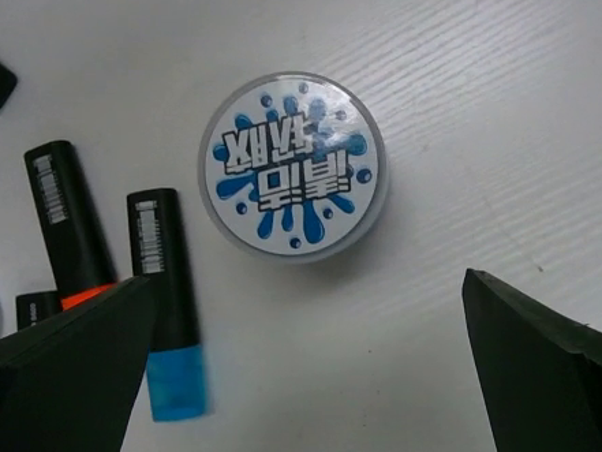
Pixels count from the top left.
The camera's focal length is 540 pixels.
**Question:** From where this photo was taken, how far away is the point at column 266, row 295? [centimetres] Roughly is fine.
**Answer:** 25

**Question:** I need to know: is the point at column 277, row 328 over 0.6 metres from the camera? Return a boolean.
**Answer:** false

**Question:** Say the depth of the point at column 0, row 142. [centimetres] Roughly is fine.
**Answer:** 27

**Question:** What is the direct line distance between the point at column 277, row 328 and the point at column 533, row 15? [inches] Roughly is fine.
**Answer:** 7

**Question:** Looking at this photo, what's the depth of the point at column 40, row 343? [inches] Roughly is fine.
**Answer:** 4

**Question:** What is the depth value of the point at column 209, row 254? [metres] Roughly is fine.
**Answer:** 0.26

